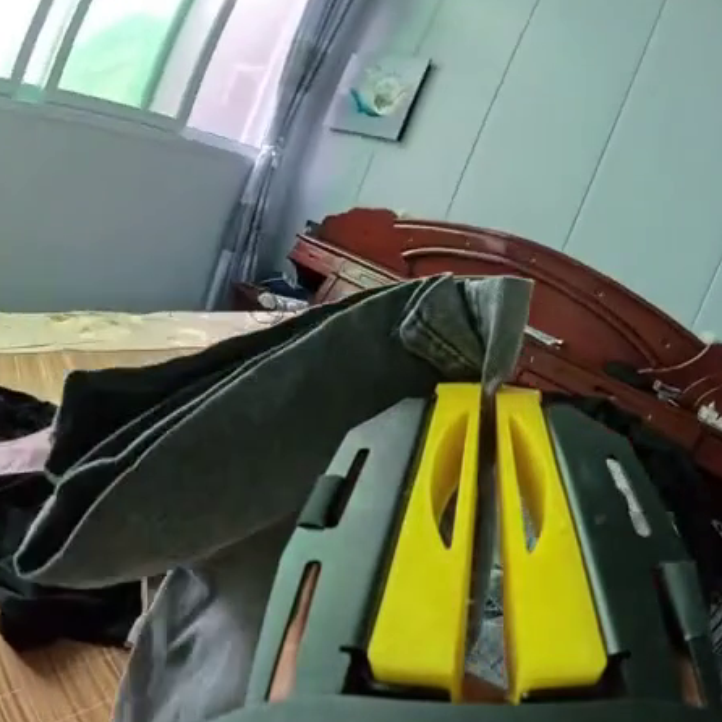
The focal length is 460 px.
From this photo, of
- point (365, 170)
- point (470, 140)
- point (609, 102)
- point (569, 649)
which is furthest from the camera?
point (365, 170)

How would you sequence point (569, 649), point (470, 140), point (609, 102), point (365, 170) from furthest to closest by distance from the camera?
point (365, 170) → point (470, 140) → point (609, 102) → point (569, 649)

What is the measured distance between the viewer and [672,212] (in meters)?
1.41

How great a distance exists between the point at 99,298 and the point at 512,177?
2119mm

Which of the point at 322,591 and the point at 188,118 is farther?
the point at 188,118

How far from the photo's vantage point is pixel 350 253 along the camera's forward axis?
2302mm

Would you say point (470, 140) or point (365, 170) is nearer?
point (470, 140)

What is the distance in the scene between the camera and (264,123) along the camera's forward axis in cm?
255.4

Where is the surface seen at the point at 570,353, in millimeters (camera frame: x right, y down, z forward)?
(786, -34, 1610)

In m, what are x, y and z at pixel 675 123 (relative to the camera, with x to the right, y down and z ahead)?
(1.148, -0.962, 1.357)

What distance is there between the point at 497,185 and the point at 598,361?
3.028 feet

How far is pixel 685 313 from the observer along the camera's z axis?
1.41m

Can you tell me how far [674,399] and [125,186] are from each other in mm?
2627

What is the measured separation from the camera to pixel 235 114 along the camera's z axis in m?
2.48

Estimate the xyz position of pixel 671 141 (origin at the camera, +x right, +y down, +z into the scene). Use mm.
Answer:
(1132, -886, 1379)

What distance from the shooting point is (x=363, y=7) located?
2366mm

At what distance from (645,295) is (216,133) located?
238.7 centimetres

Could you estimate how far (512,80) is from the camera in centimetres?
182.3

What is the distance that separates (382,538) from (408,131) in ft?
8.17

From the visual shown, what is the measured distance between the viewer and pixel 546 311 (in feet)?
5.62

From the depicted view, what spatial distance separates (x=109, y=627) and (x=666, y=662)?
2.236ft

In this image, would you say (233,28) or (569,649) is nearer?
(569,649)

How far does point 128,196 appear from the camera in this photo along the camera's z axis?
2170 mm
